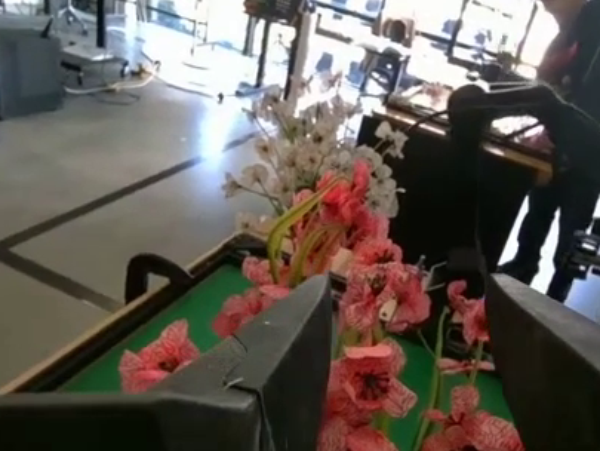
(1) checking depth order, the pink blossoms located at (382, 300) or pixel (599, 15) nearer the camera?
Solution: pink blossoms located at (382, 300)
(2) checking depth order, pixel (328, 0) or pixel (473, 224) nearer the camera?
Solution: pixel (473, 224)
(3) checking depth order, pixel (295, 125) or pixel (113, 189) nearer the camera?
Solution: pixel (295, 125)
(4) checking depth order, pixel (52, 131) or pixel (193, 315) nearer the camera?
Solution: pixel (193, 315)
